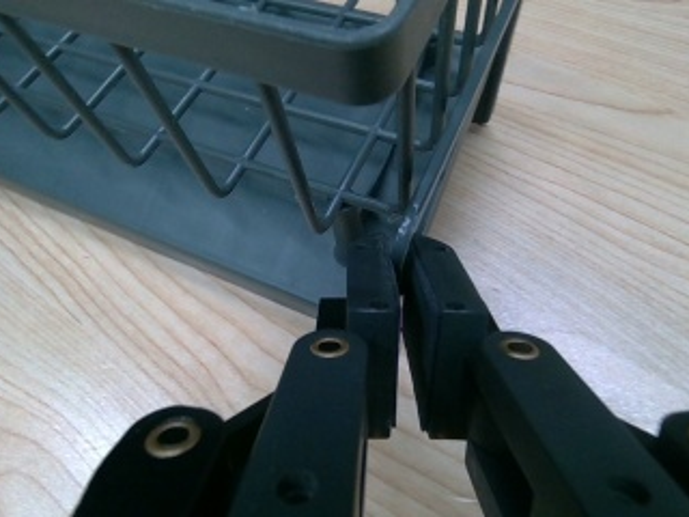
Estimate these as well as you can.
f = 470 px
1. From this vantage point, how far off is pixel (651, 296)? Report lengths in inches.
Around 5.4 inches
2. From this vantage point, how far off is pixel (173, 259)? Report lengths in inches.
Around 6.3 inches
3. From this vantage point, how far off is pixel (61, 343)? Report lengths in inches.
Around 6.0 inches
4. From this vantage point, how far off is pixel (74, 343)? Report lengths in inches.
Around 5.9 inches
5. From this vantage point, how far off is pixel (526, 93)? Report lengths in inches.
Around 7.0 inches
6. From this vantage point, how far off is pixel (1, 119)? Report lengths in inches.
Around 7.1 inches
